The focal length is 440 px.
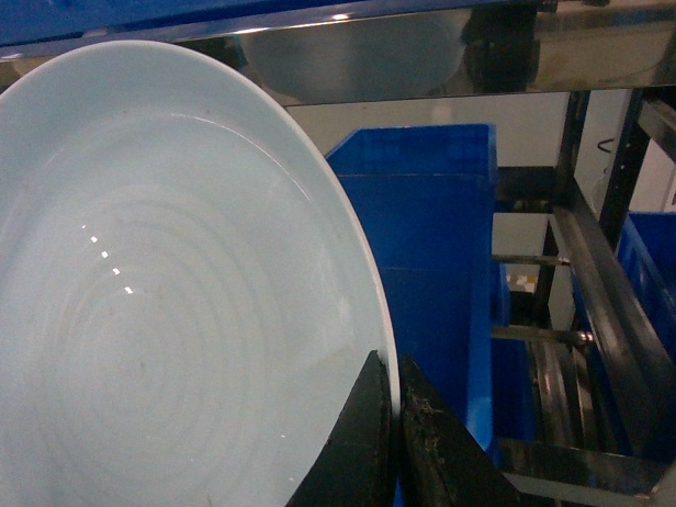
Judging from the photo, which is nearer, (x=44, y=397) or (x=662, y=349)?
(x=44, y=397)

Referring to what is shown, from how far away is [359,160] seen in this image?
3.477ft

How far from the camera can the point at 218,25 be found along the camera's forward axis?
25.8cm

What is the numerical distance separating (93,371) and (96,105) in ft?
0.27

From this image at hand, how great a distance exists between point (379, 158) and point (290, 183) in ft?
3.29

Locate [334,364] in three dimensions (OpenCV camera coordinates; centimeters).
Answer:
(-0.1, 2.6, 10.0)

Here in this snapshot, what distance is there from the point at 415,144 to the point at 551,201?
34.2cm

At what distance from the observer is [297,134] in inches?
3.45

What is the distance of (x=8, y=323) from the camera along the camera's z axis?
0.15m

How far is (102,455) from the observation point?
13.6 centimetres

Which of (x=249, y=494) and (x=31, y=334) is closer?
(x=249, y=494)

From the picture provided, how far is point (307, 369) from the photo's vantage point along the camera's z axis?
0.11 metres

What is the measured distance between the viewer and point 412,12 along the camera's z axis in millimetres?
214

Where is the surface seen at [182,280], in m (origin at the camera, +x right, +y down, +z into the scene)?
(-0.044, 0.008, 0.127)

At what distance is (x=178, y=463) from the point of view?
12.4 centimetres

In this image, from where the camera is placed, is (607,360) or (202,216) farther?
(607,360)

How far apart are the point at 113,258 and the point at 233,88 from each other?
0.242 feet
